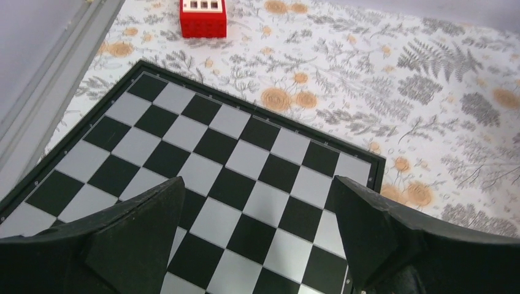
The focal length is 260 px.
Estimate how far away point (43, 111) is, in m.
0.311
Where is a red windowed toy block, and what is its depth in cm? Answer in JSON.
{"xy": [203, 12], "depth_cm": 36.4}
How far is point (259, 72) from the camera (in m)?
0.366
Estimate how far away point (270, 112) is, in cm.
30.7
